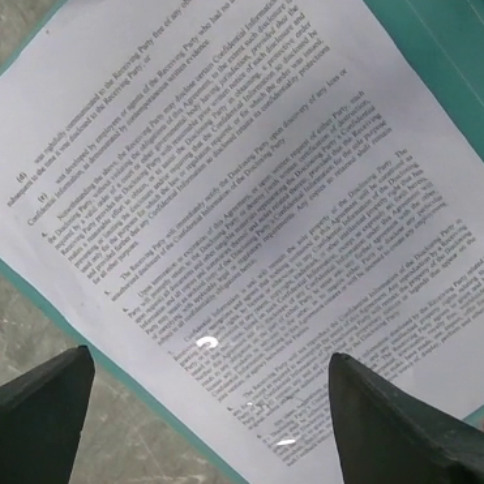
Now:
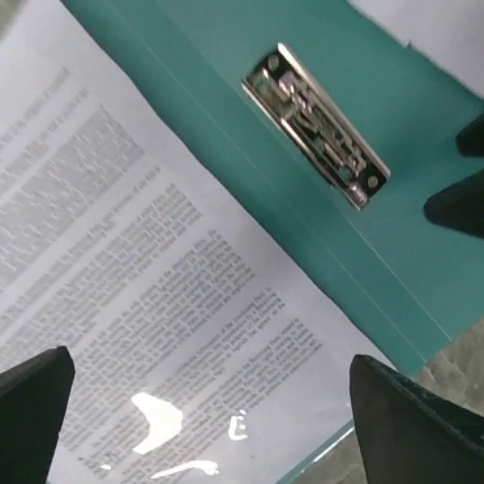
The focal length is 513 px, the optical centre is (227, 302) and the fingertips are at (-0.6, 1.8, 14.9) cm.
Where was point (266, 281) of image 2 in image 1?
[457, 211]
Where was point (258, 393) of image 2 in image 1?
[433, 340]
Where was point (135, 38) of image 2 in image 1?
out of view
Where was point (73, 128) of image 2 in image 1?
[242, 18]
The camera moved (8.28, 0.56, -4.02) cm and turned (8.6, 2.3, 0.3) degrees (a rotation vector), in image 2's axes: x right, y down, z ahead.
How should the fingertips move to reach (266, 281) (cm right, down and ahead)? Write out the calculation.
Same point in image 1: (457, 211)
Lens distortion: small
With the camera's turn undone = (457, 211) rotated by (-8.6, -2.3, -0.3) degrees = (429, 289)
Disparity in x = 429 − 266 = 163 px
Pixels from centre = 429 − 227 = 202 px
Depth = (focal length × move right − pixels from centre × move ahead) ÷ disparity = (513 × 8.28 − 202 × (-4.02)) ÷ 163 = (4247.64 − (-812.04)) ÷ 163 = 5059.68 ÷ 163 = 31.0 cm
Right of the camera = (x − centre x) × depth ÷ focal length = (266 − 227) × 31.0 ÷ 513 = 2.4 cm
Down from the camera = (y − centre y) × depth ÷ focal length = (281 − 302) × 31.0 ÷ 513 = -1.3 cm
Offset = (right, down, depth) − fingertips = (2.4, -1.3, 31.0) − (-0.6, 1.8, 14.9) = (3.0, -3.1, 16.1) cm
Between the fingers? no
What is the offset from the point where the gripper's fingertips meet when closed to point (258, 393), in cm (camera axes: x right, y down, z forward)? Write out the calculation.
Same point in image 1: (433, 340)
Lens distortion: small
With the camera's turn undone = (433, 340) rotated by (-8.6, -2.3, -0.3) degrees = (414, 417)
Disparity in x = 414 − 258 = 156 px
Pixels from centre = 414 − 227 = 187 px
Depth = (focal length × move right − pixels from centre × move ahead) ÷ disparity = (513 × 8.28 − 187 × (-4.02)) ÷ 156 = (4247.64 − (-751.74)) ÷ 156 = 4999.38 ÷ 156 = 32.0 cm
Right of the camera = (x − centre x) × depth ÷ focal length = (258 − 227) × 32.0 ÷ 513 = 1.9 cm
Down from the camera = (y − centre y) × depth ÷ focal length = (393 − 302) × 32.0 ÷ 513 = 5.7 cm
Offset = (right, down, depth) − fingertips = (1.9, 5.7, 32.0) − (-0.6, 1.8, 14.9) = (2.5, 3.9, 17.1) cm
Between the fingers? no
